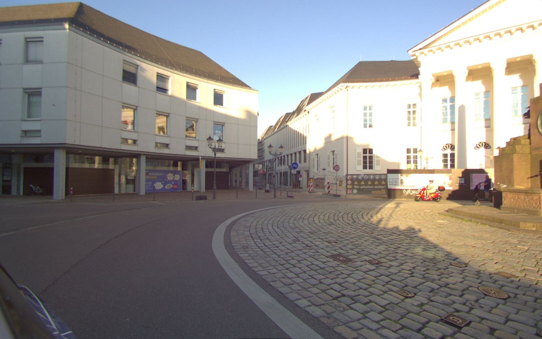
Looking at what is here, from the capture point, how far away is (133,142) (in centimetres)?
2414

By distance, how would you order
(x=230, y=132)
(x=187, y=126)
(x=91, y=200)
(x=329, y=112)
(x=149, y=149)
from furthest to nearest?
(x=329, y=112) > (x=230, y=132) > (x=187, y=126) > (x=149, y=149) > (x=91, y=200)

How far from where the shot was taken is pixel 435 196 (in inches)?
768

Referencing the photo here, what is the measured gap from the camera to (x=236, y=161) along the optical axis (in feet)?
107

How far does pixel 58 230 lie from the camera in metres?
7.84

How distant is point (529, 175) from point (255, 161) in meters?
25.8

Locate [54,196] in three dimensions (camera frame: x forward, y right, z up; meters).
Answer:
(19.16, -14.47, -1.83)

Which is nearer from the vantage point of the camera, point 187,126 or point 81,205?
point 81,205

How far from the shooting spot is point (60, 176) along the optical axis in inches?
759

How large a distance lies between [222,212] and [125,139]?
50.4 ft

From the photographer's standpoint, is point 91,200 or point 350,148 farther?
point 350,148

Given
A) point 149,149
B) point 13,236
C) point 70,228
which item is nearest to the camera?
point 13,236

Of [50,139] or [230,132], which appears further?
[230,132]

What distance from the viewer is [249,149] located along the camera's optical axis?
32591 millimetres

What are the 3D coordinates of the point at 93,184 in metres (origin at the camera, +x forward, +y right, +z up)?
(23.72, -14.56, -1.28)

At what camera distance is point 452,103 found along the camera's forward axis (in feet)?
102

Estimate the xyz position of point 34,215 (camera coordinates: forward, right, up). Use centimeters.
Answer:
(1126, -930, -184)

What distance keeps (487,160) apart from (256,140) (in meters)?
24.4

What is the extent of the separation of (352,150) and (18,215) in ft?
104

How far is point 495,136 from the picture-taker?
28.4 meters

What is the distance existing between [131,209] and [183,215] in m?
4.27

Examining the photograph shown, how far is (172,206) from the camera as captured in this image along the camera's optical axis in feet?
49.4

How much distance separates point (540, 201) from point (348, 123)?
92.6 ft
